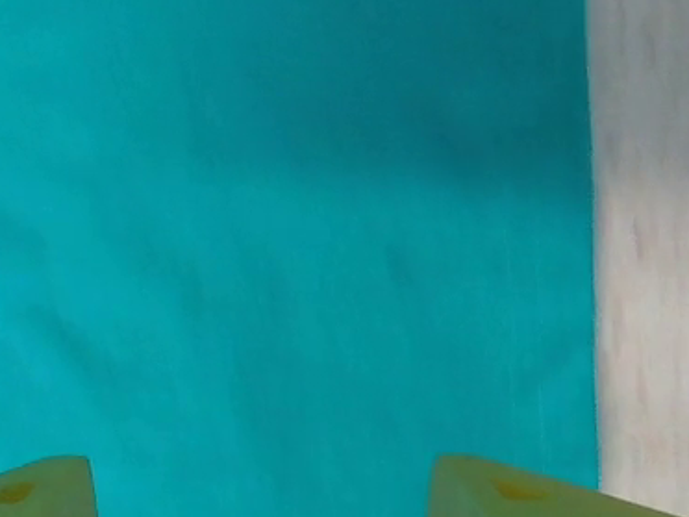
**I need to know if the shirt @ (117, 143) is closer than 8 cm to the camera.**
No.

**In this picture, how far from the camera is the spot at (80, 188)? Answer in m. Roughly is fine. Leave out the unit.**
0.18

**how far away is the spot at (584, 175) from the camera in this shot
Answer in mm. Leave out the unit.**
166

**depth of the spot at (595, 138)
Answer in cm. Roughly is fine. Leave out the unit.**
17

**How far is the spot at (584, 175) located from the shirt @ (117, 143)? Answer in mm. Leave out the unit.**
110

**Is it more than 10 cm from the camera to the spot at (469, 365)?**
Yes.

